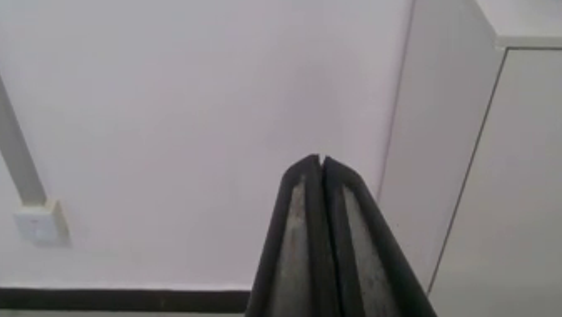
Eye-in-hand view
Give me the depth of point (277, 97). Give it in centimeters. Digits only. 76.7
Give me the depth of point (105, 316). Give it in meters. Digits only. 1.067
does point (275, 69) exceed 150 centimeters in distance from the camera nope
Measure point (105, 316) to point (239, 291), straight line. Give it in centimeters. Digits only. 27.5
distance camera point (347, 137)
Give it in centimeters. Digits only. 80.9
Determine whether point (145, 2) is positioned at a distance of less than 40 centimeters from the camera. nope
